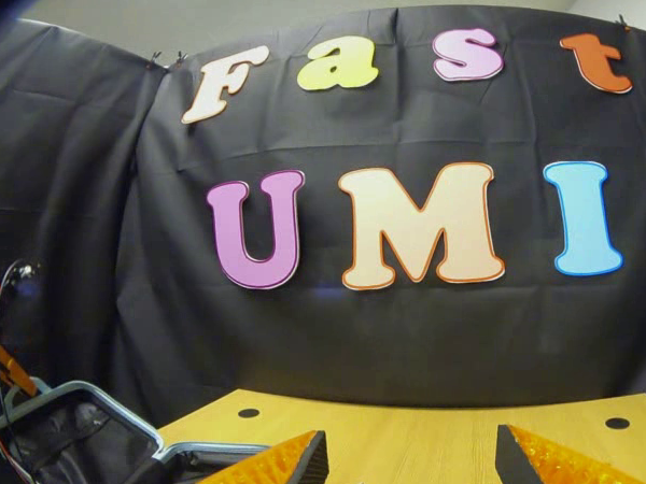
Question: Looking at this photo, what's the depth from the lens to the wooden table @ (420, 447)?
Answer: That's 21.7 inches.

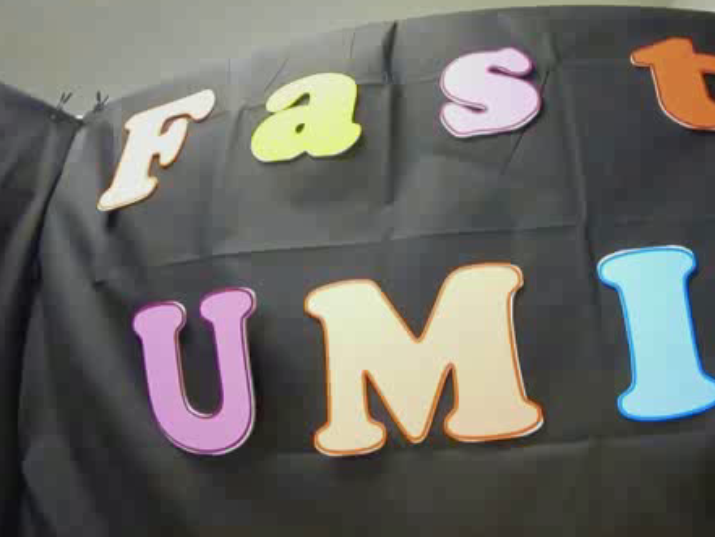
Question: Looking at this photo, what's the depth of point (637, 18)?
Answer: That's 39.8 inches.

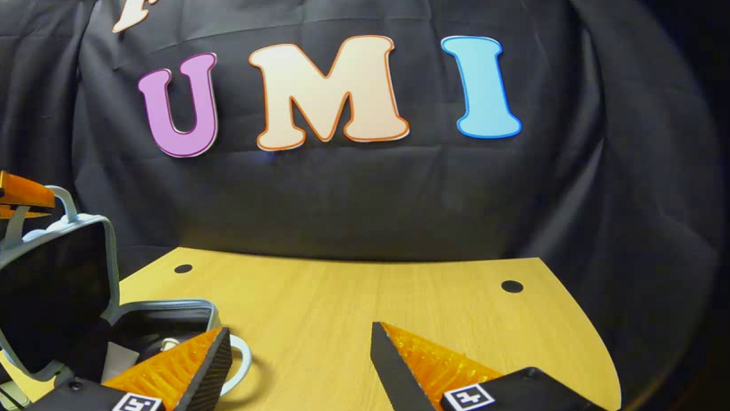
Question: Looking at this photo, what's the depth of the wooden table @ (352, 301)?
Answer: That's 23.6 inches.

